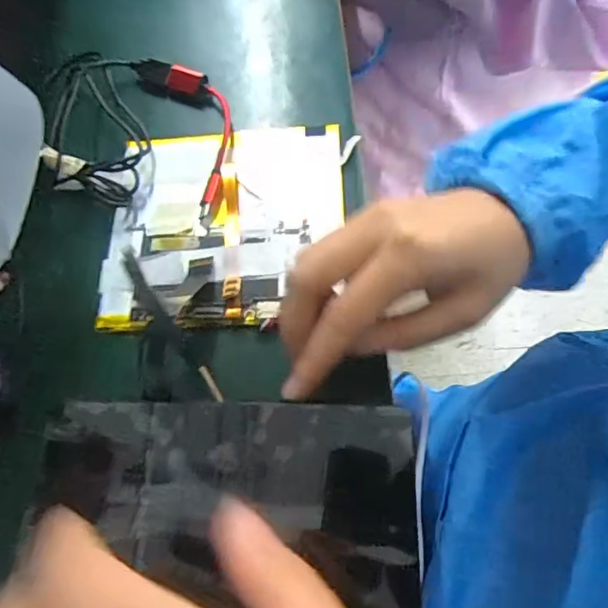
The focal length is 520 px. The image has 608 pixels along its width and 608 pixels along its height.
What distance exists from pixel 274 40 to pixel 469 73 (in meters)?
0.312

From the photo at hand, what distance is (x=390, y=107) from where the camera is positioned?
2.017 feet

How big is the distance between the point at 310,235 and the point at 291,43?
154mm

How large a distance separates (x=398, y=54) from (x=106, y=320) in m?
0.472

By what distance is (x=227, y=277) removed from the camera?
0.268m

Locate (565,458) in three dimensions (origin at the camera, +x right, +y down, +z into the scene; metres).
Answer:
(0.156, 0.092, 0.313)

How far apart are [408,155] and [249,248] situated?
0.457 metres

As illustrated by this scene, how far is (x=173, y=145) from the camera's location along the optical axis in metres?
0.313

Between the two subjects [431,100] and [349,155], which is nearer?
[349,155]

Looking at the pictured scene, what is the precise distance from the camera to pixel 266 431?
21.0 centimetres

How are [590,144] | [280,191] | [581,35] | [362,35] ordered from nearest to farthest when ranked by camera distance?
[590,144], [280,191], [581,35], [362,35]

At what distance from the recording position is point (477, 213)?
0.211 metres

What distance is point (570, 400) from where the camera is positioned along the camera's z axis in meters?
0.331

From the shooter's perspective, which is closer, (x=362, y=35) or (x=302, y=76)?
(x=302, y=76)

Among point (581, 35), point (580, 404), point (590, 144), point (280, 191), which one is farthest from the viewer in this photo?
point (581, 35)

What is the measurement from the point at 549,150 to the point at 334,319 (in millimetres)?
128

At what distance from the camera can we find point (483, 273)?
213mm

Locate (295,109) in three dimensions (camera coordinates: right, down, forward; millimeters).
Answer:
(-5, -120, 322)

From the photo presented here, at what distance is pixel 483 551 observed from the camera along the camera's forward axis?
30.6 centimetres

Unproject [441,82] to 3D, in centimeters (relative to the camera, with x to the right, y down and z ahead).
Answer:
(15.7, -25.2, 59.6)

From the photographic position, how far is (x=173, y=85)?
1.098 feet

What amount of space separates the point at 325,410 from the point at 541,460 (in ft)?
0.580
